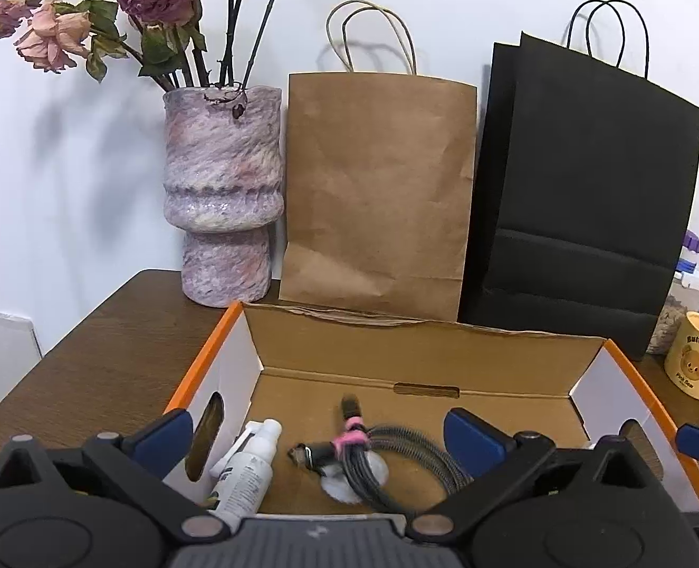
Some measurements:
1. what's the real distance the surface at (x=441, y=546) to the surface at (x=5, y=348)
Approximately 1.000 m
2. State how much farther from the camera the surface at (x=92, y=260) is than the surface at (x=649, y=416).
Approximately 0.320 m
3. Tell me if the surface at (x=5, y=348) is beyond 1.2 m from the camera. Yes or no?
No
4. How far does the surface at (x=441, y=546) lie from the point of view of this shot?
Approximately 0.054 m
5. I'd like to know which is nearer the camera: the surface at (x=175, y=159) or the surface at (x=496, y=498).
The surface at (x=496, y=498)
6. Find the distance between the surface at (x=92, y=260) and the surface at (x=175, y=159).
Approximately 0.319 m
7. So how far away from us is the surface at (x=413, y=66) in this picture?
Approximately 0.395 m
